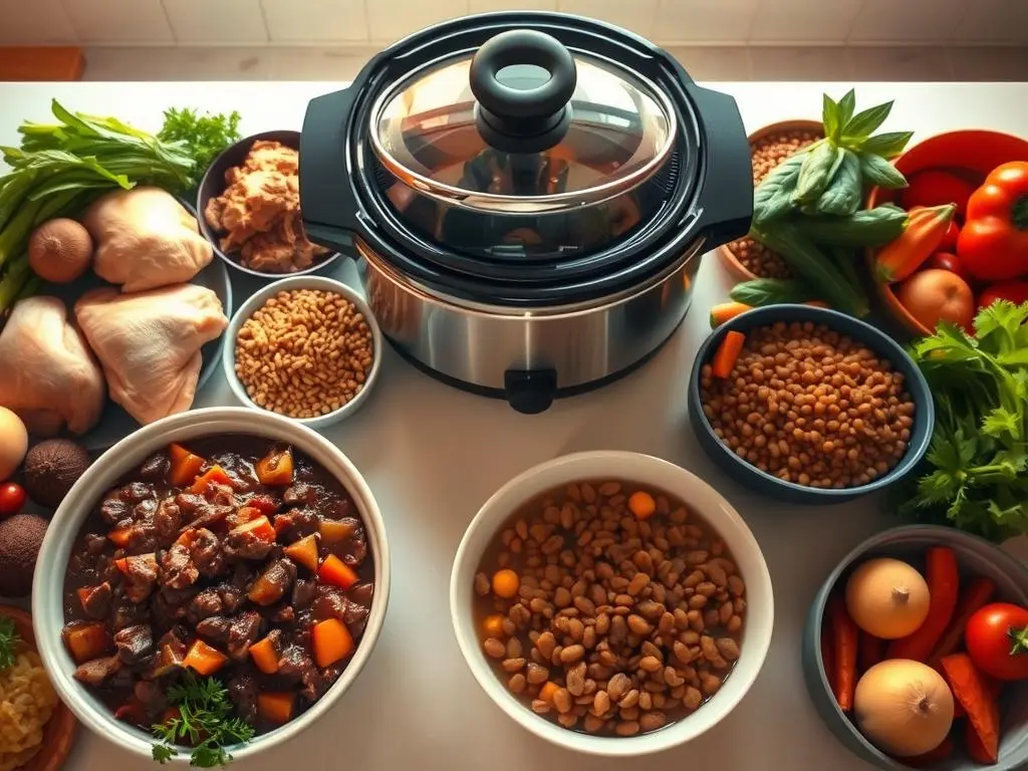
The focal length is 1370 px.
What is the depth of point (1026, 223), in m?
1.130
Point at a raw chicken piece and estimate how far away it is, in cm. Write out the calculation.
Position in the image: (152, 343)
Endpoints: (139, 292), (167, 415)
Apparent span = sqrt((167 - 139)^2 + (415 - 292)^2) = 126 px
Physical span: about 10.2 cm
Distance from the camera = focal length * physical span / apparent span = 1370 * 10.2 / 126 = 110.9 cm
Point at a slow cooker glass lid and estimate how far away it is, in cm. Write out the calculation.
Position in the image: (523, 174)
Endpoints: (371, 137), (674, 137)
Apparent span = 674 - 371 = 303 px
Physical span: about 22.7 cm
Distance from the camera = focal length * physical span / apparent span = 1370 * 22.7 / 303 = 102.6 cm
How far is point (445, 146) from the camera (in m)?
1.025
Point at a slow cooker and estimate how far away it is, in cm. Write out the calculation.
Position in the image: (524, 197)
Endpoints: (299, 181), (750, 212)
Apparent span = sqrt((750 - 299)^2 + (212 - 181)^2) = 452 px
Physical span: about 34.1 cm
Distance from the camera = focal length * physical span / apparent span = 1370 * 34.1 / 452 = 103.4 cm
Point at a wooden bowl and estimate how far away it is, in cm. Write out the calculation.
Position in the image: (755, 138)
Endpoints: (730, 271), (794, 119)
Apparent span = sqrt((794 - 730)^2 + (271 - 119)^2) = 165 px
Physical span: about 14.6 cm
Distance from the camera = focal length * physical span / apparent span = 1370 * 14.6 / 165 = 121.2 cm
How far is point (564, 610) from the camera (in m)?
1.038
